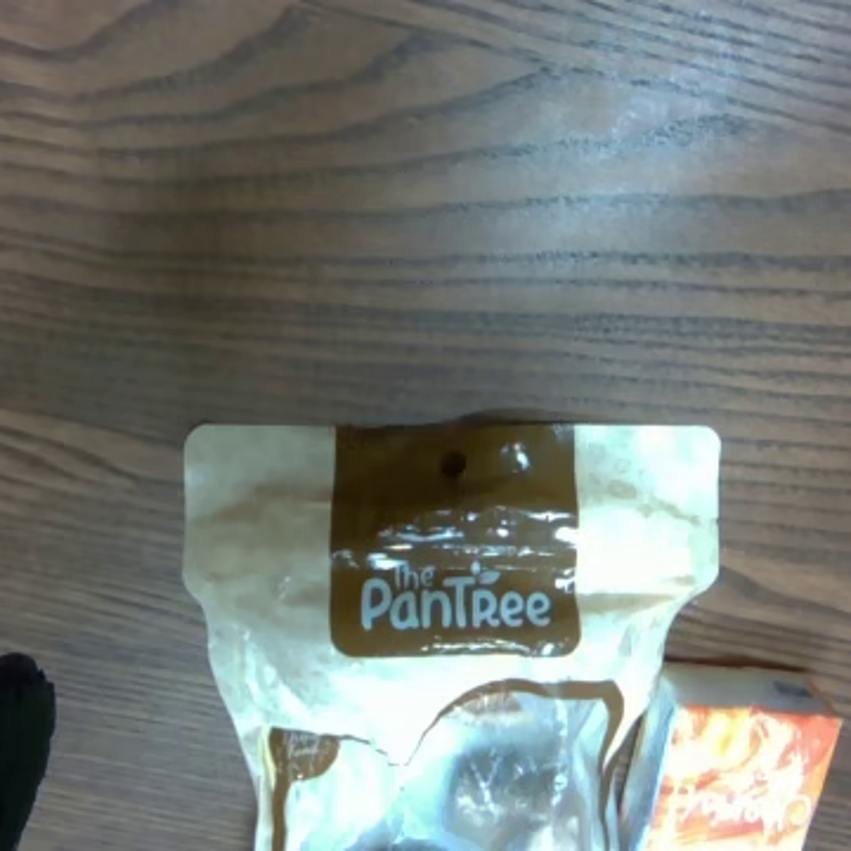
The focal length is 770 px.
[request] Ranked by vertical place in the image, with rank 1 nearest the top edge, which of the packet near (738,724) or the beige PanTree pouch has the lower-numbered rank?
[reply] the beige PanTree pouch
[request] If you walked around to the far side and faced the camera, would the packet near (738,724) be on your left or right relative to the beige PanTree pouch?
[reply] left
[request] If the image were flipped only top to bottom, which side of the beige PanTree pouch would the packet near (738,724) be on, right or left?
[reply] right
